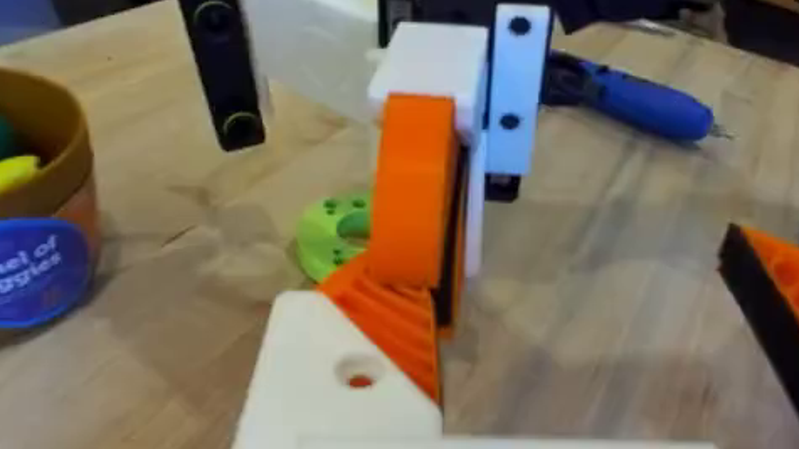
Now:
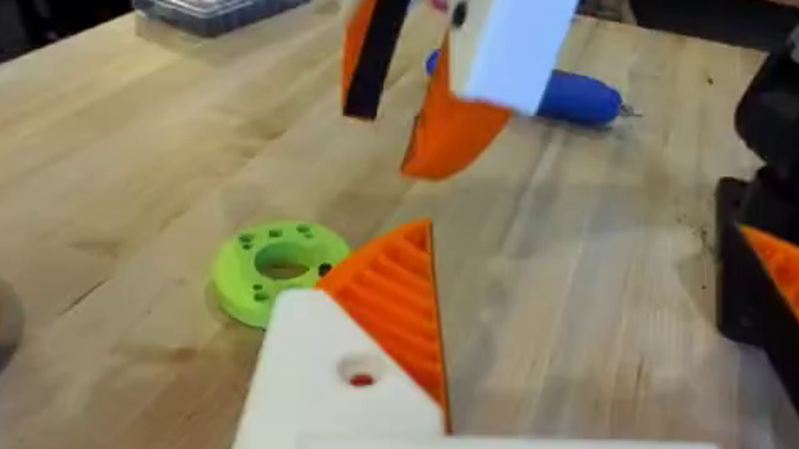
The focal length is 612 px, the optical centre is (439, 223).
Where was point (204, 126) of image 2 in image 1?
[298, 94]
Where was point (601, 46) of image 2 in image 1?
[696, 63]
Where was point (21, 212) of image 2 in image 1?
[126, 152]
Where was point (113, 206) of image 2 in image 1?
[209, 157]
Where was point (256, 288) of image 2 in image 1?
[336, 252]
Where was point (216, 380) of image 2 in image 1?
hidden
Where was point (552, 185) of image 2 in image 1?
[632, 195]
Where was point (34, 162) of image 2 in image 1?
[141, 107]
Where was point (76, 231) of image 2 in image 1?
[174, 176]
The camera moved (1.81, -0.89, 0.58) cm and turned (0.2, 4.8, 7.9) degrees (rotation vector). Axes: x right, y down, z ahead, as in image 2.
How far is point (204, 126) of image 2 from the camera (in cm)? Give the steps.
Same point in image 1: (298, 94)
Lens distortion: small
Corrected for the turn = (298, 94) rotated by (-0.2, -4.8, -7.9) degrees = (226, 118)
Shift in x = 226 − 204 = 22 px
Pixels from centre = 226 − 439 = -213 px
Depth = (focal length × move right − pixels from centre × move ahead) ÷ shift = (612 × 1.81 − (-213) × 0.58) ÷ 22 = (1107.72 − (-123.54)) ÷ 22 = 1231.26 ÷ 22 = 56.0 cm
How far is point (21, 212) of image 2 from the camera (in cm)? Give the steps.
Same point in image 1: (126, 152)
Lens distortion: small
Corrected for the turn = (126, 152) rotated by (-0.2, -4.8, -7.9) degrees = (51, 200)
Shift in x = 51 − 21 = 30 px
Pixels from centre = 51 − 439 = -388 px
Depth = (focal length × move right − pixels from centre × move ahead) ÷ shift = (612 × 1.81 − (-388) × 0.58) ÷ 30 = (1107.72 − (-225.04)) ÷ 30 = 1332.76 ÷ 30 = 44.4 cm
